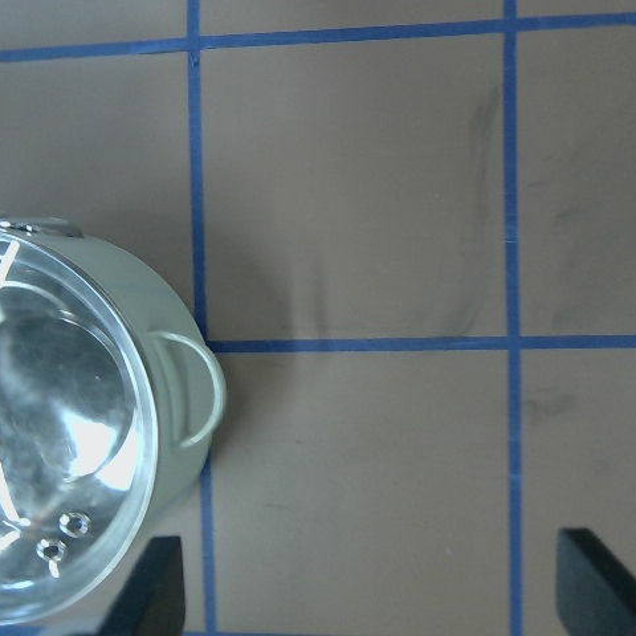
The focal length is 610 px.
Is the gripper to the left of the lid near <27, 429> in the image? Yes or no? no
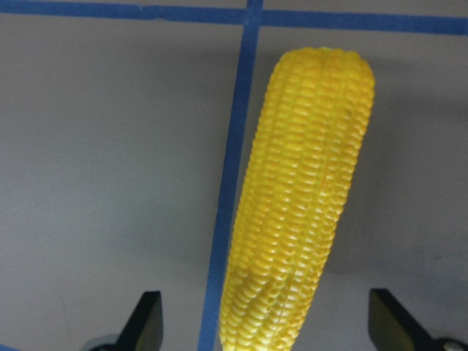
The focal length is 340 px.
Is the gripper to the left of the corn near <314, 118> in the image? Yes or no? yes
